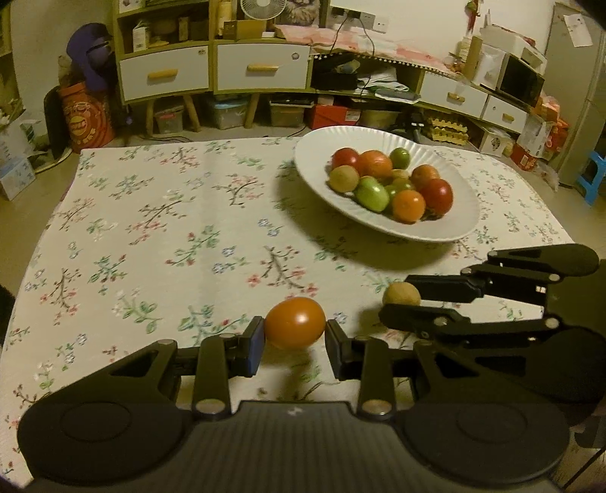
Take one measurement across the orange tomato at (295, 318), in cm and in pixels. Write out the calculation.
Real size: about 2.9 cm
Opposite edges: (295, 297), (295, 350)
Size in the image = 350 - 297 = 53 px
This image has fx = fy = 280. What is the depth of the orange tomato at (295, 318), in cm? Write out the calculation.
Depth = focal length * real size / size in the image = 280 * 2.9 / 53 = 15.3 cm
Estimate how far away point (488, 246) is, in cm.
27.3
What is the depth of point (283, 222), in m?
0.260
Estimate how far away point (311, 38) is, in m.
0.855
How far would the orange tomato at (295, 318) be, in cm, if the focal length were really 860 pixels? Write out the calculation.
Depth = focal length * real size / size in the image = 860 * 2.9 / 53 = 47.1 cm
